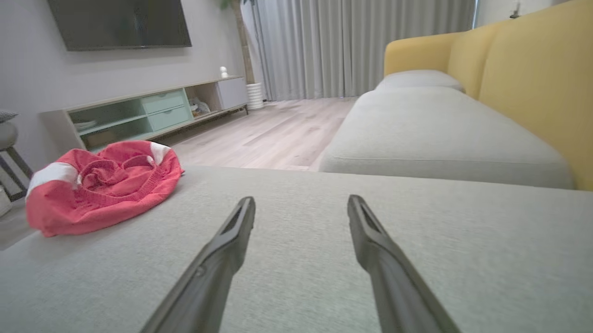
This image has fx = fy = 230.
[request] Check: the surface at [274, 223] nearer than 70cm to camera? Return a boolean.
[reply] true
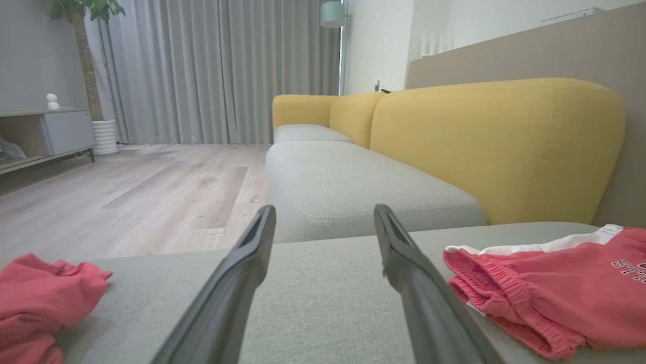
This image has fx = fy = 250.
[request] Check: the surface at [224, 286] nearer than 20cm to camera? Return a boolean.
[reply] true
